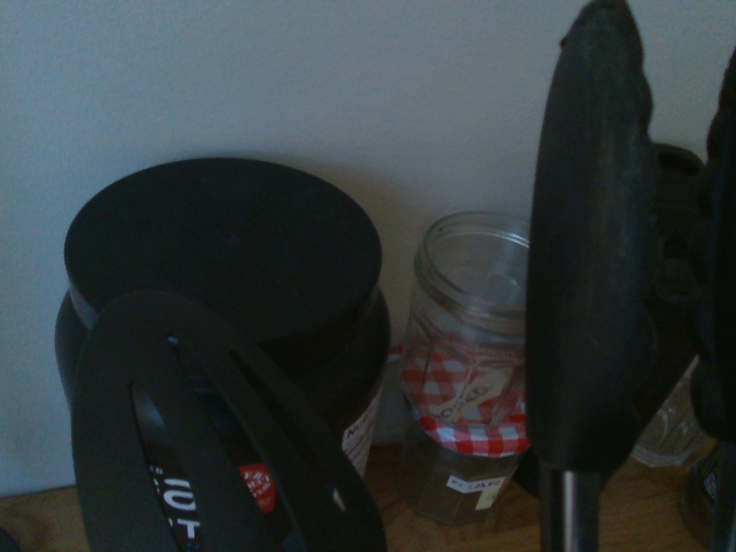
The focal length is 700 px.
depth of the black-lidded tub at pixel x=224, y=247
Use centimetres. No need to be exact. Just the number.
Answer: 25
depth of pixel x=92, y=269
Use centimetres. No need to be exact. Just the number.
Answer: 23
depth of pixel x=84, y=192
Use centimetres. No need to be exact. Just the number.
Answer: 32
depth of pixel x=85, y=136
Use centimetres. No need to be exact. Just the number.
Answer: 30
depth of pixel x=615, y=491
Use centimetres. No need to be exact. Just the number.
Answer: 48
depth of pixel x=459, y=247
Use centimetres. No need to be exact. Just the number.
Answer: 35
